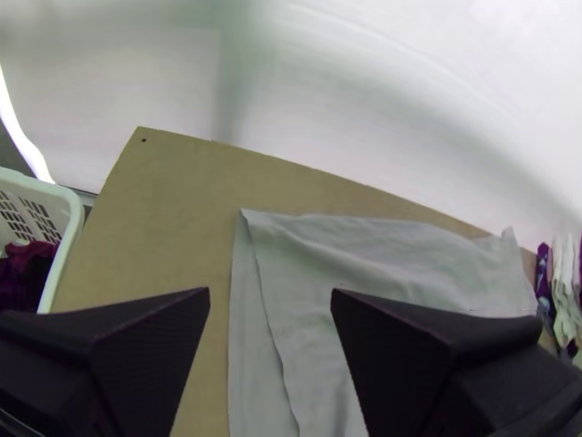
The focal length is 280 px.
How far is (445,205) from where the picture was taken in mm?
554

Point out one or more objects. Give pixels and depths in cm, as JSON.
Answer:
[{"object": "wooden table", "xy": [168, 201], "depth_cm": 32.8}]

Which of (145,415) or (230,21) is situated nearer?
(145,415)

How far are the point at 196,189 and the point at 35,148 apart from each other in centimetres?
55.3

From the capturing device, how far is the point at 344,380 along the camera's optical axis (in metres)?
0.282

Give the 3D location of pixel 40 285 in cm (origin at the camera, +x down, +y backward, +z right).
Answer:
(13.4, -37.9, -50.2)

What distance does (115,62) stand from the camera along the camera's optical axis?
318mm

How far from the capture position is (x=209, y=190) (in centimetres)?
35.2

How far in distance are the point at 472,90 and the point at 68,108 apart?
702 mm

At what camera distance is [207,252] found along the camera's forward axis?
0.313 metres

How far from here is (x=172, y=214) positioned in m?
0.322

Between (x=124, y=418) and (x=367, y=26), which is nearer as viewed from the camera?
(x=124, y=418)

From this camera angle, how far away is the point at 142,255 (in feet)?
0.943

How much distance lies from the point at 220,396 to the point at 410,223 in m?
0.368

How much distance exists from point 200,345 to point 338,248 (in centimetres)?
21.0

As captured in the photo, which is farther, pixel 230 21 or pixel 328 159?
pixel 328 159

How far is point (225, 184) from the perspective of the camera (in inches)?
14.28

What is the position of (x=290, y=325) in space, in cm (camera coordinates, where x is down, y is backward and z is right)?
(12.1, -29.9, 0.1)
